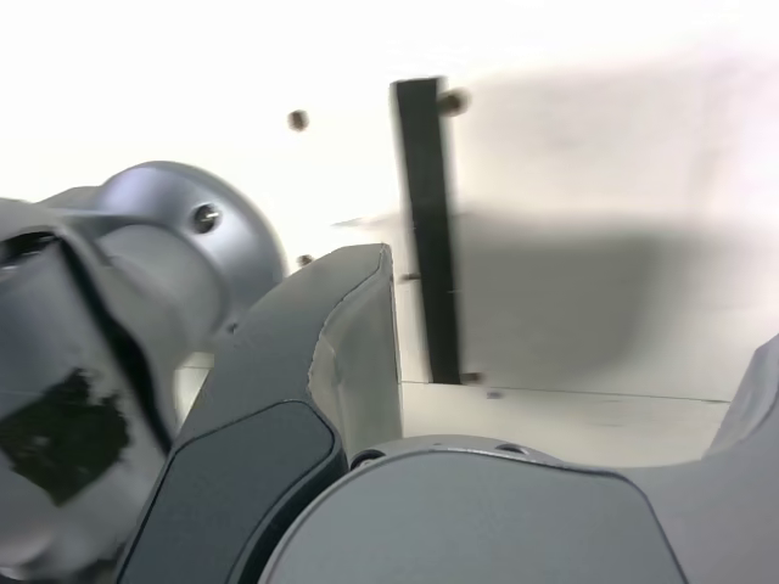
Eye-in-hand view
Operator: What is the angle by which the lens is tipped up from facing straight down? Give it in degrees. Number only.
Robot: 34
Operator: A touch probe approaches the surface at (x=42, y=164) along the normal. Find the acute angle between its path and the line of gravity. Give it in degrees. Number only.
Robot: 0
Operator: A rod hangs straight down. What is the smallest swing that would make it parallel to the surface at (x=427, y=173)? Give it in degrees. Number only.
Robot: 89
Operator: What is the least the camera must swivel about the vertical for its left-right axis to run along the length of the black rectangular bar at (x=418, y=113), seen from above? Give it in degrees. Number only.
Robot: 82
